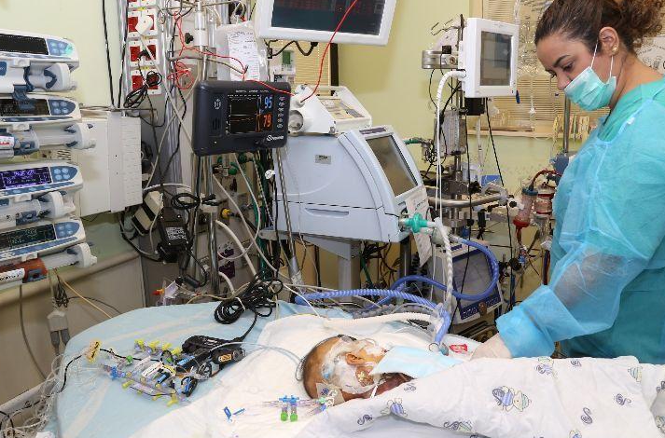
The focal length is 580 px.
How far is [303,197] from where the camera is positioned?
2567 millimetres

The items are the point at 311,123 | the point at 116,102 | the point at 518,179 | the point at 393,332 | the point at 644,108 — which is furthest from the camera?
the point at 518,179

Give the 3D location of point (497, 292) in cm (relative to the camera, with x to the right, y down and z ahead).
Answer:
(91, 40, 317)

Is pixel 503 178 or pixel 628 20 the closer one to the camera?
pixel 628 20

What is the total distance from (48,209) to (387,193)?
1.24m

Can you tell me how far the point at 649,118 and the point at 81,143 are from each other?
1819mm

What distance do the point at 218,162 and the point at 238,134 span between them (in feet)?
3.42

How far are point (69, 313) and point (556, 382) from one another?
227 centimetres

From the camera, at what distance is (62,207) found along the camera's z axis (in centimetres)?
201

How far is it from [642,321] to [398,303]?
2.98 feet

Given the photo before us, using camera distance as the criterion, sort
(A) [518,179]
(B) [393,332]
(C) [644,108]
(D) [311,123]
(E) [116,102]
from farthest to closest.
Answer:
(A) [518,179], (E) [116,102], (D) [311,123], (B) [393,332], (C) [644,108]

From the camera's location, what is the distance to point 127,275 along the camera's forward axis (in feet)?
9.91

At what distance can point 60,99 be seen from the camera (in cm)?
202

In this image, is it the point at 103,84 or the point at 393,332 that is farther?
the point at 103,84

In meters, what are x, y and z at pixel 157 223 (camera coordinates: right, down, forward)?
(-0.84, 0.02, 2.79)

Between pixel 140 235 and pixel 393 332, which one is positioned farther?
pixel 140 235

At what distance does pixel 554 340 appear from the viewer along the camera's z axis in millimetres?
1413

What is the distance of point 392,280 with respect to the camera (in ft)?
13.0

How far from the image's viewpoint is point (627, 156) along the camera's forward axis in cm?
133

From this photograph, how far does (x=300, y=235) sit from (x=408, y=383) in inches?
57.7

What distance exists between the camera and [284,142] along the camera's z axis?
7.36 feet

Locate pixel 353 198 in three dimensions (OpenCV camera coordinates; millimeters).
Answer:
(91, -85, 2433)

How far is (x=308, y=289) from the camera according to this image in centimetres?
236
